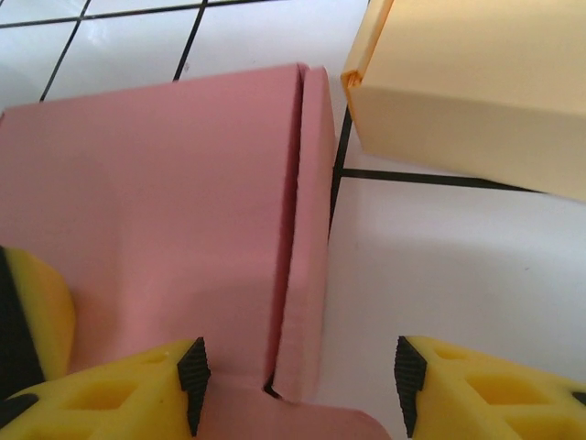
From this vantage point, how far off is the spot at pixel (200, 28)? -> 8.0 inches
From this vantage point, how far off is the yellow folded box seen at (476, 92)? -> 3.9 inches
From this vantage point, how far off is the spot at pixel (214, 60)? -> 7.6 inches
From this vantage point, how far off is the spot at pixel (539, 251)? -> 4.6 inches
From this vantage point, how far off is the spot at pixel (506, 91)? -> 3.8 inches
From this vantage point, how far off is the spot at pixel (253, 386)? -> 3.8 inches
